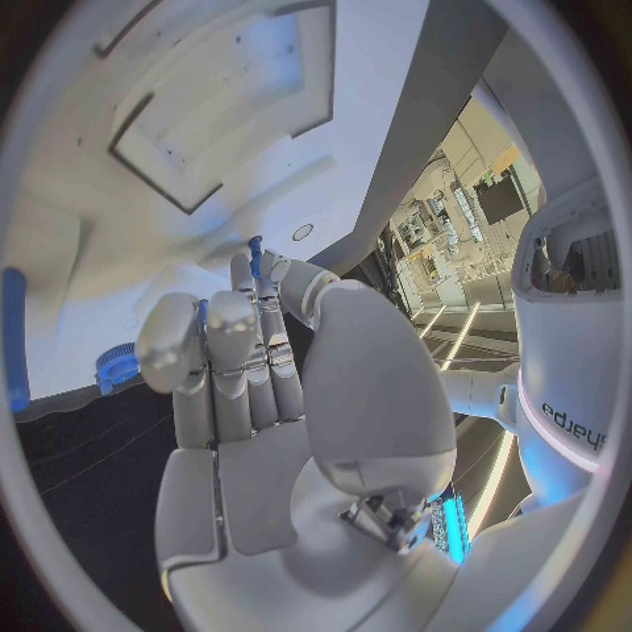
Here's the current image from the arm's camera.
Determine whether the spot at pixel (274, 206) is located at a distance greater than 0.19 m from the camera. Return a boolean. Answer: False
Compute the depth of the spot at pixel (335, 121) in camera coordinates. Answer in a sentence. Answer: From where the picture was taken, the spot at pixel (335, 121) is about 0.076 m away.
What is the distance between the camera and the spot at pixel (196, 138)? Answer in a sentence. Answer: Measured from the camera, the spot at pixel (196, 138) is 0.038 m away.
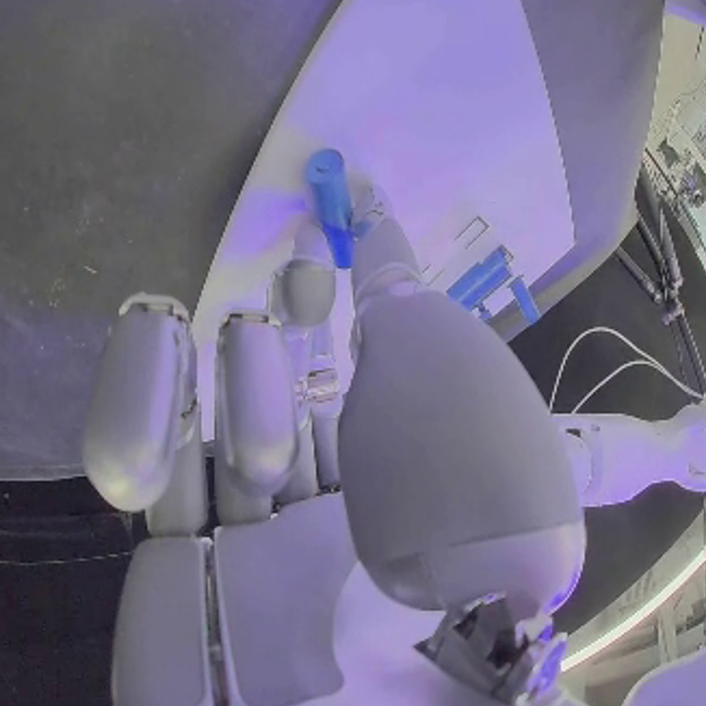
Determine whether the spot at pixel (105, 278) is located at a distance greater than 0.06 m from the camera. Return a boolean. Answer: True
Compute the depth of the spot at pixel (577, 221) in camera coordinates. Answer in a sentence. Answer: From where the picture was taken, the spot at pixel (577, 221) is about 0.256 m away.
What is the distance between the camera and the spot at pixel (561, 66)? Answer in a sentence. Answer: Measured from the camera, the spot at pixel (561, 66) is 0.094 m away.
